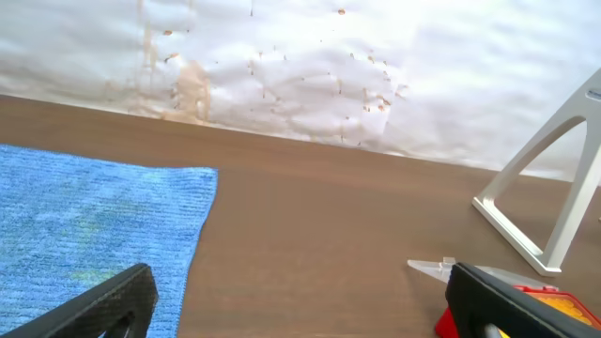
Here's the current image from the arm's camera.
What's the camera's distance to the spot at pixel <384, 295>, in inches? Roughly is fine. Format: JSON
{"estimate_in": 13}

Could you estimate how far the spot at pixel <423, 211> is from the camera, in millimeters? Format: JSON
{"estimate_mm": 482}

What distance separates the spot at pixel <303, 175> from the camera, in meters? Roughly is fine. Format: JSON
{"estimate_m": 0.51}

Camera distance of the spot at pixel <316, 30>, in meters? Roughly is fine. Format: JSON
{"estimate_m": 0.54}

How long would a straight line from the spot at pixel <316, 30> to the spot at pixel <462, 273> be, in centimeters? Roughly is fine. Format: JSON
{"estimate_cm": 53}

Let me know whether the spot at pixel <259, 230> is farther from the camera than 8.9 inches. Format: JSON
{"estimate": true}

